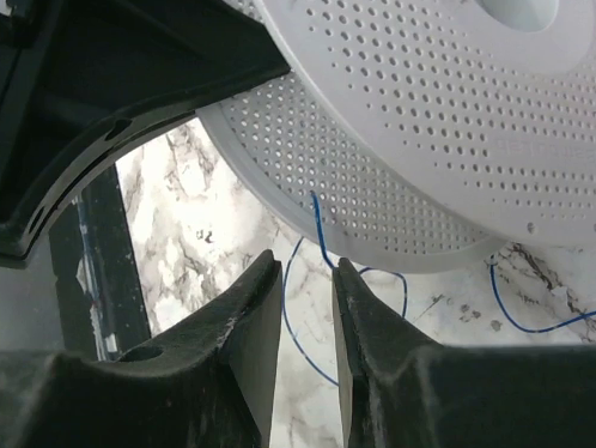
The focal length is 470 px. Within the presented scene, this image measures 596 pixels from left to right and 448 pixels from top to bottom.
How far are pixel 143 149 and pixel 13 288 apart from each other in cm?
26.2

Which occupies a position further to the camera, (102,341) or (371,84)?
(102,341)

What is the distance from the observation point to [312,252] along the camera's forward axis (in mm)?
329

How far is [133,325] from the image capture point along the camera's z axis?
434 millimetres

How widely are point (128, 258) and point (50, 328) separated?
0.468 ft

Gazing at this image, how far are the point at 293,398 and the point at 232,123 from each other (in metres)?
0.223

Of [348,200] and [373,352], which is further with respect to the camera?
[348,200]

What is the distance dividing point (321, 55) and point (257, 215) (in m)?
0.253

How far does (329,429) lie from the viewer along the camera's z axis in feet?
1.007

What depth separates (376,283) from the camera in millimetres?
299

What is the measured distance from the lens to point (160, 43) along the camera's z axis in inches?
5.91

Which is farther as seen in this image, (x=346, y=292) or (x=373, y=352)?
(x=346, y=292)

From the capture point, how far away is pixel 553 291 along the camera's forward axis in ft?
0.782

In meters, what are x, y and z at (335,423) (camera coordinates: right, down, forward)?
(0.025, 0.129, 0.305)

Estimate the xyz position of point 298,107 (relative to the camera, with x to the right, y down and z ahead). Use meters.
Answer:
(0.000, -0.044, 0.177)

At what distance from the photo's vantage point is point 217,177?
15.42 inches

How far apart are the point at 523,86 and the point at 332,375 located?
0.228m

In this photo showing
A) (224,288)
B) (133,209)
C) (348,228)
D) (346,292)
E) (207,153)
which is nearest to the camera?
(346,292)

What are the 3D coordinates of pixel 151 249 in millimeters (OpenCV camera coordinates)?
(-132, 23, 432)

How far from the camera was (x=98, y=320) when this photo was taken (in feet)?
1.519

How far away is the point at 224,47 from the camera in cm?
16.2

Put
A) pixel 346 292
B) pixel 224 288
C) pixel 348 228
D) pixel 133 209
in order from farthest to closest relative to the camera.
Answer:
1. pixel 133 209
2. pixel 224 288
3. pixel 348 228
4. pixel 346 292

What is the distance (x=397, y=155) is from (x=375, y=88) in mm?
18
